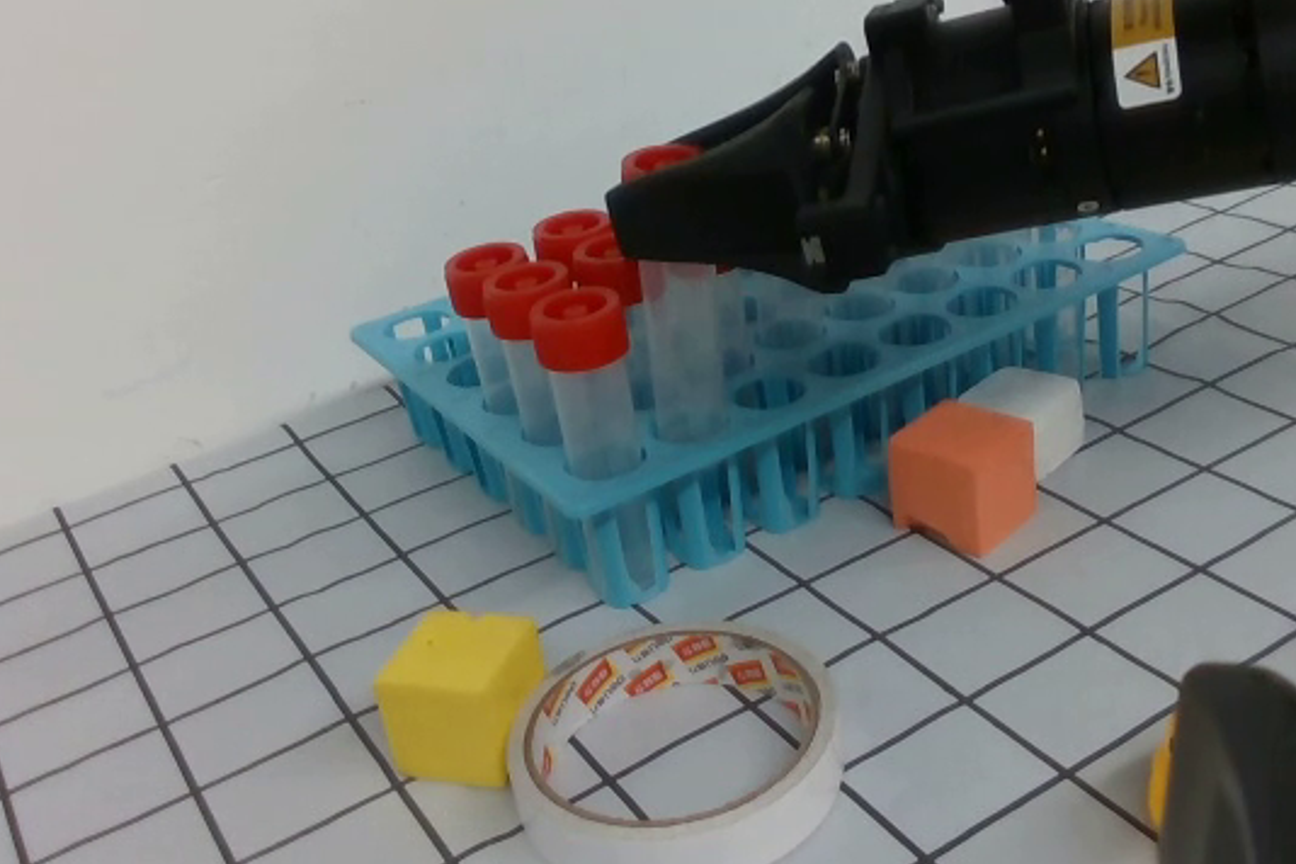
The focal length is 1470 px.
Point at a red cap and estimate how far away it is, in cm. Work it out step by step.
Position in the image: (581, 324)
Endpoints: (536, 337), (624, 323)
Size in pixels = √((624 − 536)² + (337 − 323)²) = 89 px
Actual size ≈ 2.7 cm
Distance from the camera = focal length × actual size / size in pixels = 1470 × 2.7 / 89 = 44.6 cm
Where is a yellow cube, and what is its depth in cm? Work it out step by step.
Position in the image: (452, 692)
Endpoints: (447, 779), (467, 615)
Size in pixels = √((467 − 447)² + (779 − 615)²) = 165 px
Actual size ≈ 4.7 cm
Distance from the camera = focal length × actual size / size in pixels = 1470 × 4.7 / 165 = 41.9 cm
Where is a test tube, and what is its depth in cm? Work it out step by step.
Position in the image: (510, 292)
Endpoints: (526, 263), (526, 438)
Size in pixels = 438 − 263 = 175 px
Actual size ≈ 5.9 cm
Distance from the camera = focal length × actual size / size in pixels = 1470 × 5.9 / 175 = 49.6 cm
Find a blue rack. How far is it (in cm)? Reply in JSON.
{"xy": [899, 343], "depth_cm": 55.3}
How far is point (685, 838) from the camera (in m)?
0.369
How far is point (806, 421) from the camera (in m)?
0.499
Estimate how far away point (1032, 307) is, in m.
0.547
